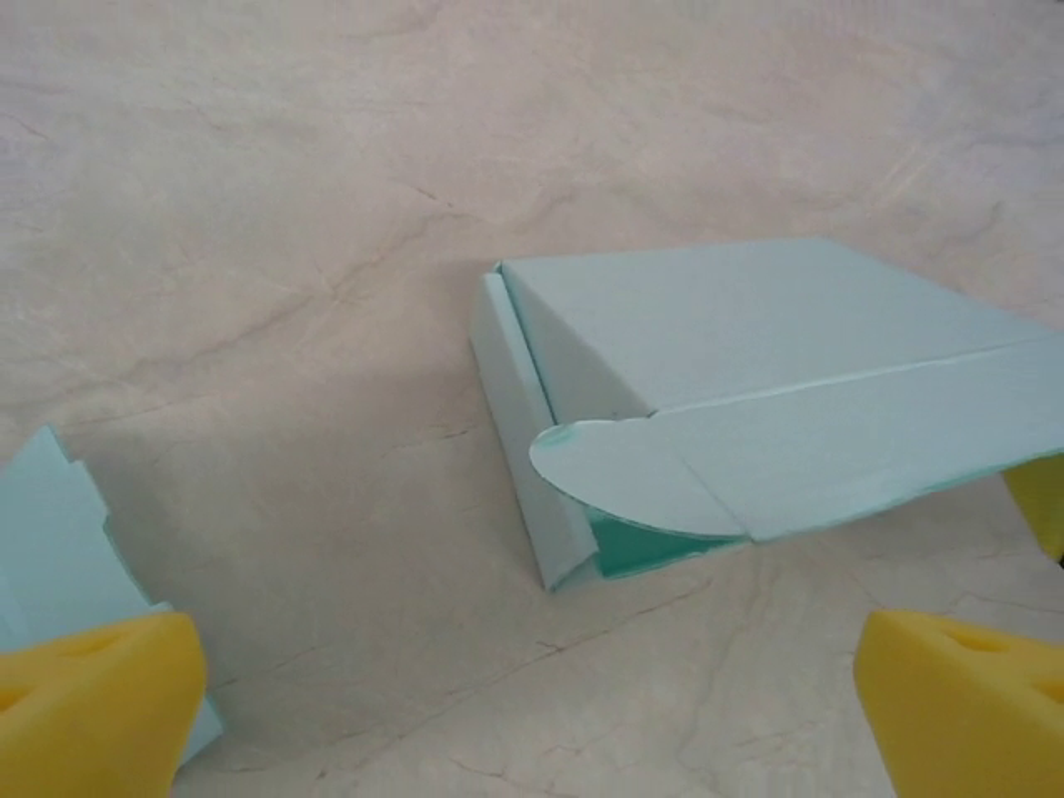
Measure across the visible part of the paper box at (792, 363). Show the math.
True span ≈ 16.4 cm
Endpoints: (501, 433), (1005, 312)
Span in pixels = √((1005 − 501)² + (433 − 312)²) = 518 px
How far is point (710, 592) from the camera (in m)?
0.228
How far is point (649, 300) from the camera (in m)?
0.199
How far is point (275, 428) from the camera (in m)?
0.219
